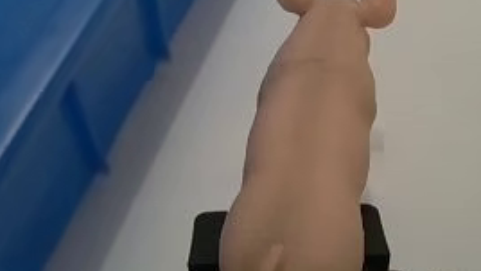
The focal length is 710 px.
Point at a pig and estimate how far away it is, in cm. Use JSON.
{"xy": [291, 232], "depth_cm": 14.7}
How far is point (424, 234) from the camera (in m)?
0.213
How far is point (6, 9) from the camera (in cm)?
26.3
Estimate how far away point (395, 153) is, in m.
0.230
